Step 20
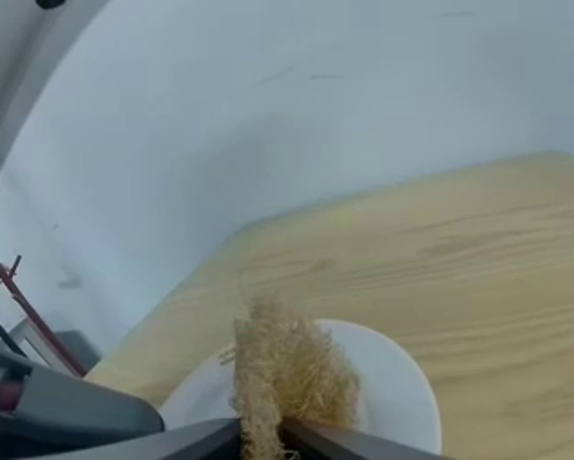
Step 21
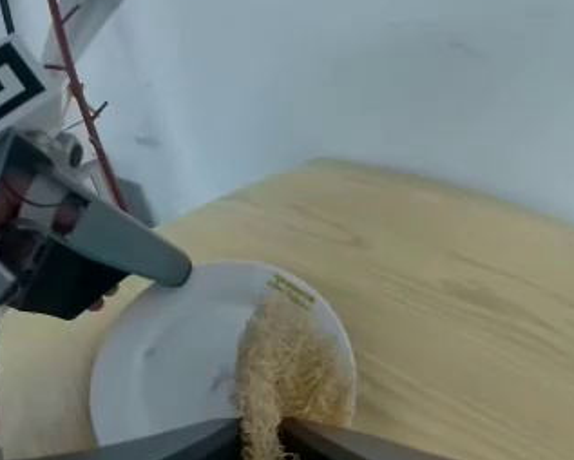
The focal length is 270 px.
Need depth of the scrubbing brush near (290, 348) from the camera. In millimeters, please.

around 108 mm

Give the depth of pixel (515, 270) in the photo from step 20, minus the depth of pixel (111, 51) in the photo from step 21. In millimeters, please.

-793 mm

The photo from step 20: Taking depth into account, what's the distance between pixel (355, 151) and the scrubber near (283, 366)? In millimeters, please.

around 401 mm

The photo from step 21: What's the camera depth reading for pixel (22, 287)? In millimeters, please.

around 133 mm

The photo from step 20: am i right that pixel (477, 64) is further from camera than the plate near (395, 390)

yes

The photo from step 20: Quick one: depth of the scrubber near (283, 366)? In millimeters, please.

around 102 mm

